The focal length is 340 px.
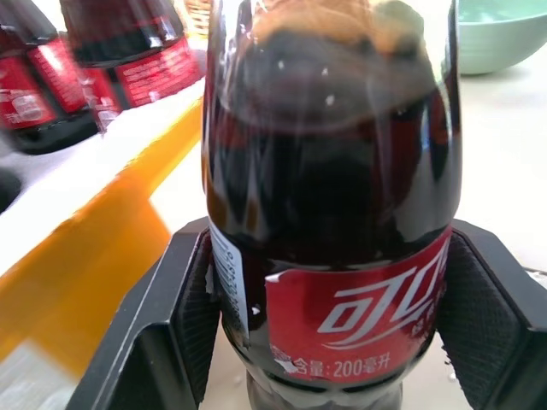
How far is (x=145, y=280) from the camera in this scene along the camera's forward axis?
0.064 metres

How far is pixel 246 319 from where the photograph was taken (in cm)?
6.4

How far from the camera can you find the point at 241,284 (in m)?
0.062

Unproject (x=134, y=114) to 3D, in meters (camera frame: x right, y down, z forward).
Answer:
(-0.052, -0.035, 0.131)

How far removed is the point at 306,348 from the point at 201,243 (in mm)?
30

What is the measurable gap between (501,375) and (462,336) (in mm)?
11

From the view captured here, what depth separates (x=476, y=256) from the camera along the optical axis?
0.067m

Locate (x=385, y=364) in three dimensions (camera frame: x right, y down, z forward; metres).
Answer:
(0.023, 0.031, 0.065)

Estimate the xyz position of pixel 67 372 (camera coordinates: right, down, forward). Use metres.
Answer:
(-0.056, 0.047, 0.094)

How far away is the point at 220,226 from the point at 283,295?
0.016m

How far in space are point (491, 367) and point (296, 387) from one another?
3.6 cm

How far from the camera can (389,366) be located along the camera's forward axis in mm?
66

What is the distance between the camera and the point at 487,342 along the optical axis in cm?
6.1

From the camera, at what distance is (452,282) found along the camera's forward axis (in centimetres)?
7.2

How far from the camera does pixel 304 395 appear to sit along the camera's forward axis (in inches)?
2.70

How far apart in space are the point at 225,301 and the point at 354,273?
28mm

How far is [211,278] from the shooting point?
72mm

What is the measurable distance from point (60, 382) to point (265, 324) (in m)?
0.075
